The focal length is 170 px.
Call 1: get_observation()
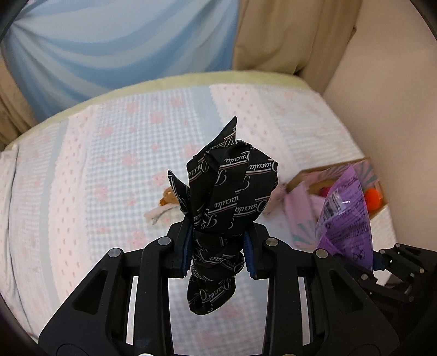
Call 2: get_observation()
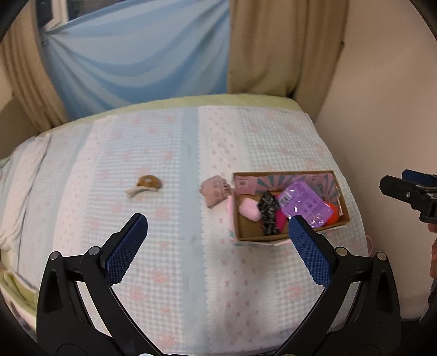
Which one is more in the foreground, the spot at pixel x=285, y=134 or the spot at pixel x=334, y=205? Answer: The spot at pixel x=334, y=205
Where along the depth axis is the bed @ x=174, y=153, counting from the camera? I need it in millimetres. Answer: 590 millimeters
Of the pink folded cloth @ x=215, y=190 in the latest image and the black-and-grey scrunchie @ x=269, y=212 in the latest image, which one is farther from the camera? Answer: The pink folded cloth
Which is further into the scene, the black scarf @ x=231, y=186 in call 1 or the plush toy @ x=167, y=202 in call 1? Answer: The plush toy
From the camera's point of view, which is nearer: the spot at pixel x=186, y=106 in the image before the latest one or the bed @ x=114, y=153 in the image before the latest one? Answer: The bed @ x=114, y=153 in the image before the latest one
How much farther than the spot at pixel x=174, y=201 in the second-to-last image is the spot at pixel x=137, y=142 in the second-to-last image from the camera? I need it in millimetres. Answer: 95 millimeters
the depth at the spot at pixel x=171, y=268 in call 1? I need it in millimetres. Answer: 64 millimeters
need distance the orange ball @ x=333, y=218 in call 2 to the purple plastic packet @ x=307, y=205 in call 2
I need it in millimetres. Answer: 87 millimeters
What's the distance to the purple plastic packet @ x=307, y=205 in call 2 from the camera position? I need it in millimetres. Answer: 397 millimeters
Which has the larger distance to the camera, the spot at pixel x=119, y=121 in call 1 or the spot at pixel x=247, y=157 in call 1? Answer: The spot at pixel x=119, y=121 in call 1
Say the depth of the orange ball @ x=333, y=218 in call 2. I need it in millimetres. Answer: 355 millimeters
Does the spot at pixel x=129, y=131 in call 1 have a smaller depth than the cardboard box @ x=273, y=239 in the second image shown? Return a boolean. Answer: False
